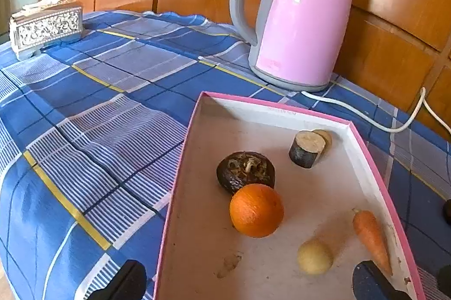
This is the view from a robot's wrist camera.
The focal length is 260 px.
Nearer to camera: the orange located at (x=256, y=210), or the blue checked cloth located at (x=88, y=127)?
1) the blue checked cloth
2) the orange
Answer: 2)
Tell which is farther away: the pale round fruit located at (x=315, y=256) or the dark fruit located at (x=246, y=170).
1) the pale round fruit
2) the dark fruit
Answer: 2)
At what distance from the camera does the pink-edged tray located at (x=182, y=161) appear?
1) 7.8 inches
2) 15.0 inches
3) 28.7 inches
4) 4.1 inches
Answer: 1)
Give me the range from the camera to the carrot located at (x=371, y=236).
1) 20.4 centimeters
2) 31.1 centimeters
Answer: 1)
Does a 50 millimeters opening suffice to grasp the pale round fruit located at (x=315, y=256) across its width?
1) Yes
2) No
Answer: 1)
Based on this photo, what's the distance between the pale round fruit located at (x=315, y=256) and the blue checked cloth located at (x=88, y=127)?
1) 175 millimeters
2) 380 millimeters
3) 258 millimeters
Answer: 3)
